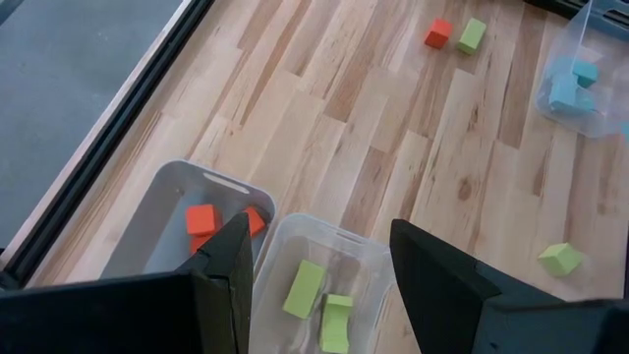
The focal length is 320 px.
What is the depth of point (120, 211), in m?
0.406
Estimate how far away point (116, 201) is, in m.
0.410
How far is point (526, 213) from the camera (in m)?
0.464
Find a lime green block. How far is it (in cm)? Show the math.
Location: (309, 279)
Edges: (294, 315), (314, 264)
Size in pixels = √((314 - 294)² + (315 - 264)²) = 55 px
Real size ≈ 6.3 cm
Distance from the camera = focal length × real size / size in pixels = 320 × 6.3 / 55 = 36.7 cm
